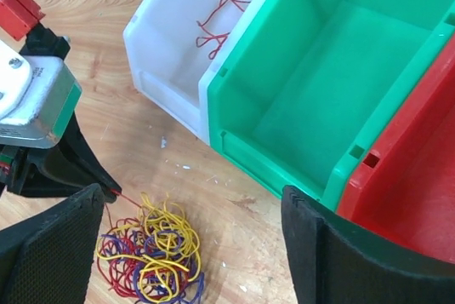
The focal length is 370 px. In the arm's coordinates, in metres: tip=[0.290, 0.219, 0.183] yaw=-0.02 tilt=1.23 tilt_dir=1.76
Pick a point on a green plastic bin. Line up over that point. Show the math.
Green plastic bin: pixel (365, 9)
Where the gripper would land: (310, 227)
Gap right in the picture ≈ 0.063 m
Gap up in the picture ≈ 0.174 m
Picture right, in the arm's axes = (cos(yaw), sin(yaw)) = (cos(-0.02), sin(-0.02)) = (1.000, -0.020)
Picture up, in the arm's axes = (-sin(yaw), cos(yaw)) = (0.020, 1.000)
Move = gap right · picture right + gap up · picture up = 0.063 · (1.000, -0.020) + 0.174 · (0.020, 1.000) = (0.066, 0.173) m
Goal = tip + move = (0.290, 0.219) + (0.066, 0.173) = (0.356, 0.392) m
Length of the move = √(0.066² + 0.173²) = 0.185 m
Lined up before the move (within 0.02 m)? 0.185 ≥ 0.02, so no
